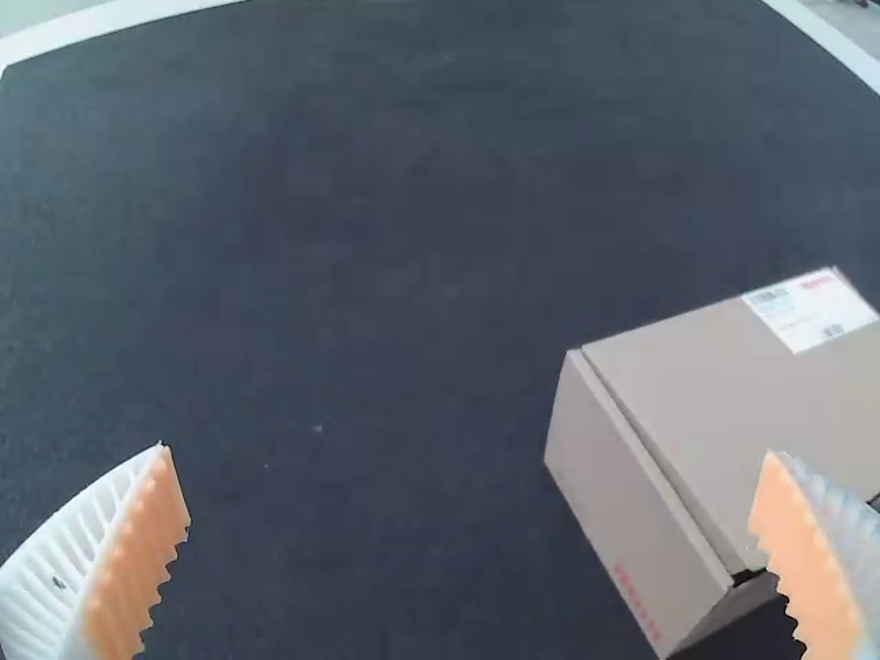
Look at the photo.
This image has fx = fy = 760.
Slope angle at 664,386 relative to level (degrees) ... 4°
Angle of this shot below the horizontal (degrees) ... 48°
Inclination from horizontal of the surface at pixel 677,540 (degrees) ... 88°
